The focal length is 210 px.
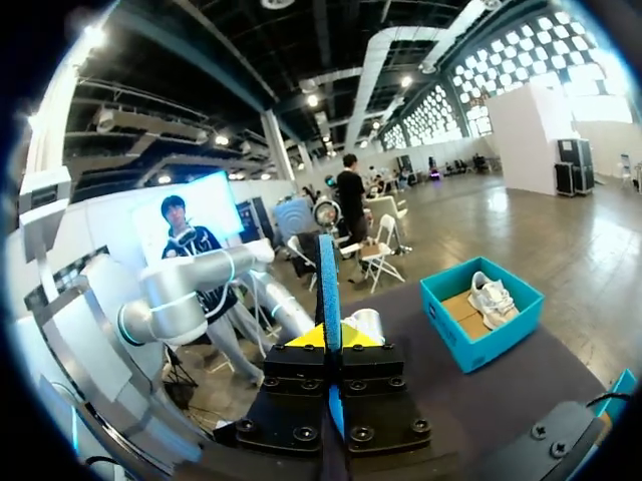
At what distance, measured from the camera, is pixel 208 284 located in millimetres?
445

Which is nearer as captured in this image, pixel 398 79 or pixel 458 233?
pixel 458 233

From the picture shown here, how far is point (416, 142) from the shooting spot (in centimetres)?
713.5

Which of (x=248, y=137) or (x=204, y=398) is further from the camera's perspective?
(x=248, y=137)

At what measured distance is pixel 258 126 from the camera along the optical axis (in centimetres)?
588.0

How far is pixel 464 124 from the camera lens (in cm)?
547.3

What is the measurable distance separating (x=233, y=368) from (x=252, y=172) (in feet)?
22.440

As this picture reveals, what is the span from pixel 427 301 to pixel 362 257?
165.0cm

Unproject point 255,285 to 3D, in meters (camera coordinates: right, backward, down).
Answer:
(-0.278, -0.690, 0.135)

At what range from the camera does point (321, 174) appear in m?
6.799

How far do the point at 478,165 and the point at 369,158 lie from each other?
13.588ft

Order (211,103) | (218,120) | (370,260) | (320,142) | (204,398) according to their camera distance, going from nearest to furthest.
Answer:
1. (204,398)
2. (370,260)
3. (211,103)
4. (218,120)
5. (320,142)

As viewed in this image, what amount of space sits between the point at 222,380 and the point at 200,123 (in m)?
6.053

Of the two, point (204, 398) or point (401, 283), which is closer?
point (204, 398)

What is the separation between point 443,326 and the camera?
564 millimetres

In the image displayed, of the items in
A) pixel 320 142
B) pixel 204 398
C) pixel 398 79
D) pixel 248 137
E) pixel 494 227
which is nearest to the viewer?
pixel 204 398

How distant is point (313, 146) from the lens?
708.1 centimetres

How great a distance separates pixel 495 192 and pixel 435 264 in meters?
3.928

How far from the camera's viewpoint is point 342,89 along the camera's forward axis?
540.5 cm

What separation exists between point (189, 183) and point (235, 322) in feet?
4.252

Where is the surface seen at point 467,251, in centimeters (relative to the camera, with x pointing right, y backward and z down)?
(187.2, -255.9, 6.5)

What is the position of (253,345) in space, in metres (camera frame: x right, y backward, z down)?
(-0.908, -2.033, 1.097)

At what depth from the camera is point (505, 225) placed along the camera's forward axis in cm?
271.3
